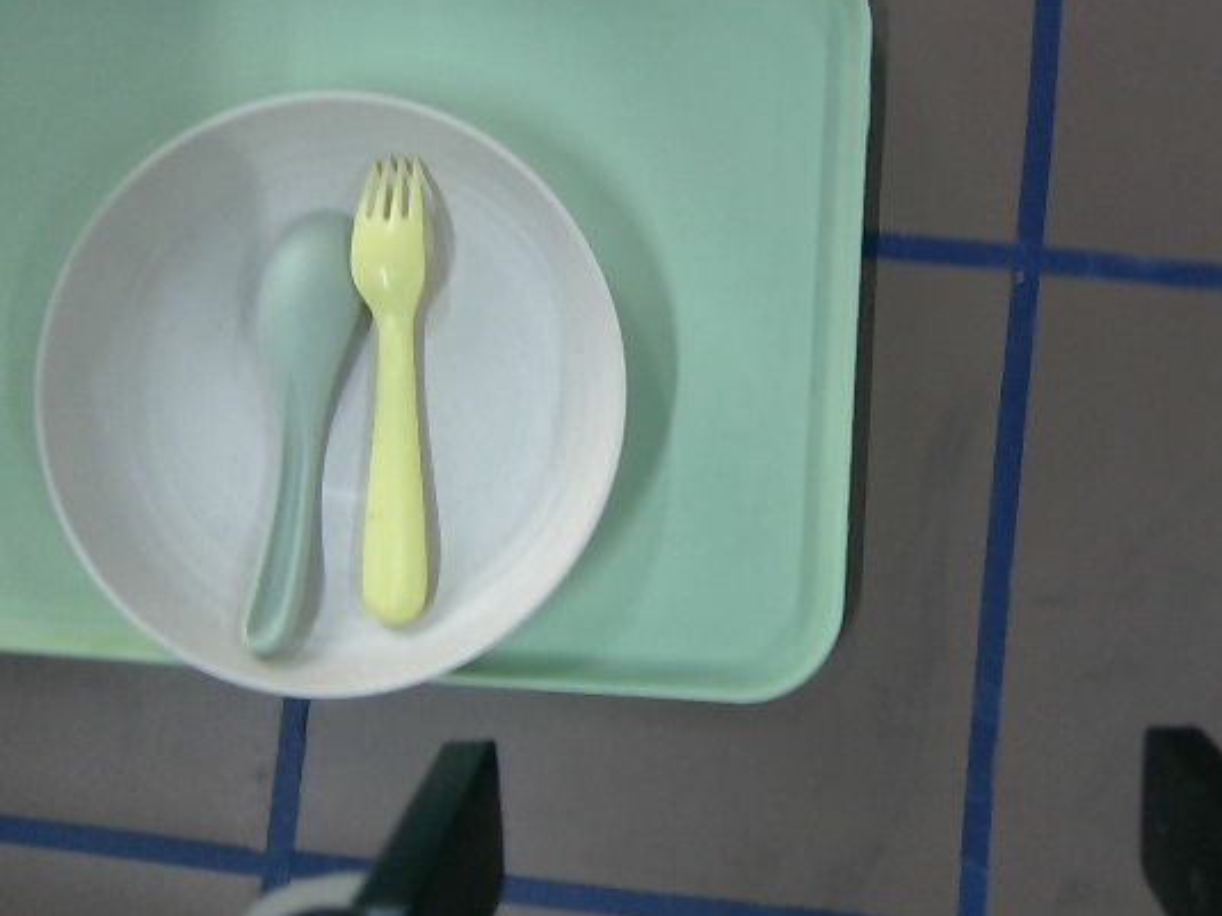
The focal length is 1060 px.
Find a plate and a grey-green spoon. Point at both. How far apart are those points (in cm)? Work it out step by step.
Plate: at (154, 407), depth ≈ 36.7 cm
Grey-green spoon: at (311, 309), depth ≈ 36.1 cm
Difference in the image plane ≈ 6.6 cm
Depth difference = 36.7 − 36.1 = 0.6 cm
Distance = √(difference in the image plane² + depth difference²) = √(6.6² + 0.6²) = 6.6 cm
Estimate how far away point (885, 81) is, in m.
0.372
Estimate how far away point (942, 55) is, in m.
0.373
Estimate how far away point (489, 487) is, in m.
0.365
